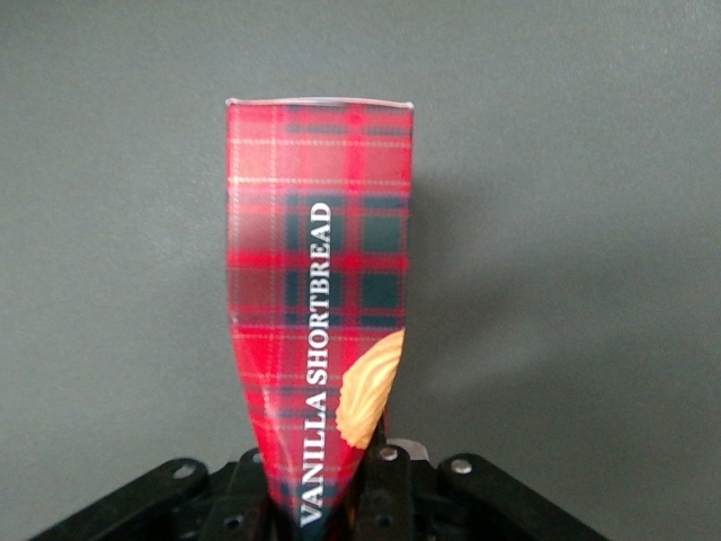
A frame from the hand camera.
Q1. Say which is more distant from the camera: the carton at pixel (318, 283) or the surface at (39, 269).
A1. the surface at (39, 269)

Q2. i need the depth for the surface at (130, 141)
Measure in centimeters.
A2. about 20cm

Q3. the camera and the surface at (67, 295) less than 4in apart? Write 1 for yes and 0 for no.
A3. 0

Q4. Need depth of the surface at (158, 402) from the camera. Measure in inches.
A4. about 8in

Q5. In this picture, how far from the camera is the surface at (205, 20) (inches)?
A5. about 8in

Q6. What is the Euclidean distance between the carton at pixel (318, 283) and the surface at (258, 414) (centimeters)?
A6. about 3cm

